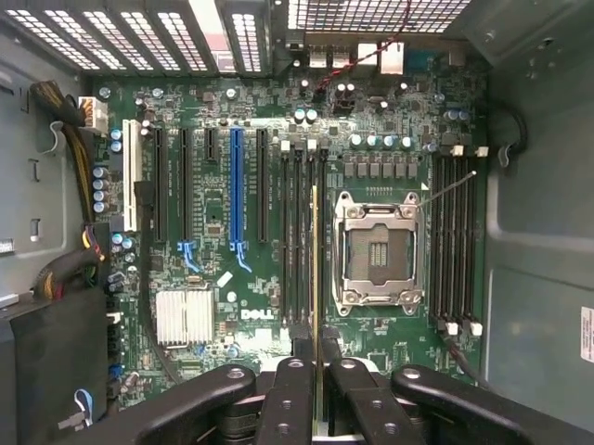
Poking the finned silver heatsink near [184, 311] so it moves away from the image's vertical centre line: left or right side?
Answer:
Right.
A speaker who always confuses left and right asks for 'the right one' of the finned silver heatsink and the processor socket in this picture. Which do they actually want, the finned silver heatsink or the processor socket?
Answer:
The finned silver heatsink.
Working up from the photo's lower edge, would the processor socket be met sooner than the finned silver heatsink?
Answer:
No.
